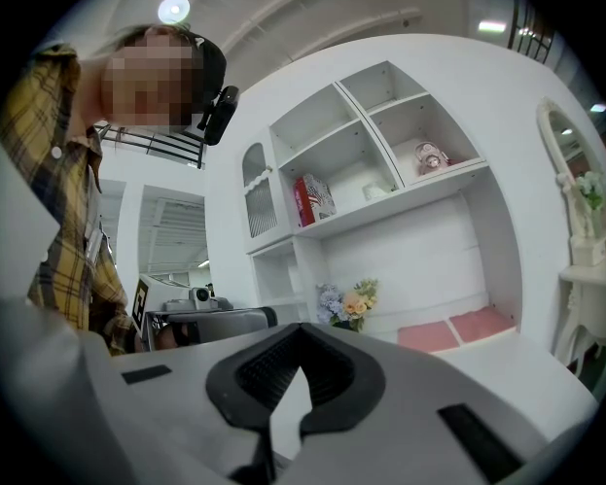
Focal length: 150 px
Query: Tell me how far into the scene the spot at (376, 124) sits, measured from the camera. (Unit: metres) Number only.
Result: 0.443
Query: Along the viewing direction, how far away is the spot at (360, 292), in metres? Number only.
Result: 0.529
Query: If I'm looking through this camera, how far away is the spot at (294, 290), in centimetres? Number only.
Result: 82.0
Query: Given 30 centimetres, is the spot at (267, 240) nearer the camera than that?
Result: no
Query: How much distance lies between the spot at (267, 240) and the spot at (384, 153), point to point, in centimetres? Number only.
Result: 53.3
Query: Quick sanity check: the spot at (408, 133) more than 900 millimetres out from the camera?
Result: no
